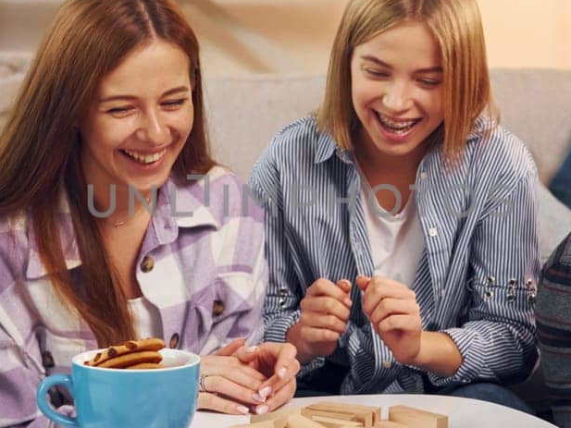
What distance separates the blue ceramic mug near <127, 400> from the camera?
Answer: Maybe 1.87 m.
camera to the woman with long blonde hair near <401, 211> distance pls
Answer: The depth is 2.49 m.
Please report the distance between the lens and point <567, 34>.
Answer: That's 4.30 m.
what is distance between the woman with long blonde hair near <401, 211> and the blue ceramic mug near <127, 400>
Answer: roughly 0.70 m
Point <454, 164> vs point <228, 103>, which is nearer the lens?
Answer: Point <454, 164> is nearer.
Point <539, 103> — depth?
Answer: Point <539, 103> sits about 3.18 m away.
